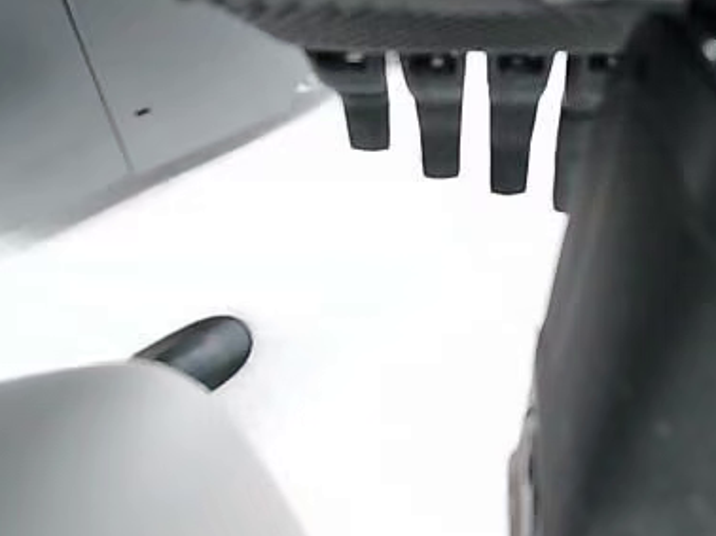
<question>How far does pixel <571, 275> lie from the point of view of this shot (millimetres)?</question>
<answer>66 mm</answer>
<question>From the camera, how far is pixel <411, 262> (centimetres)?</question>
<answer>63.6 cm</answer>
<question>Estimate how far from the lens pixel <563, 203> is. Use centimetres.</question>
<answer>13.1 cm</answer>
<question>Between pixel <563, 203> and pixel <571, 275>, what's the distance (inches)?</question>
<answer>2.8 in</answer>
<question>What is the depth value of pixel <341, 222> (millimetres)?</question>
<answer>626 mm</answer>
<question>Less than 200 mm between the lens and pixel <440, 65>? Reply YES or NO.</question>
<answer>YES</answer>
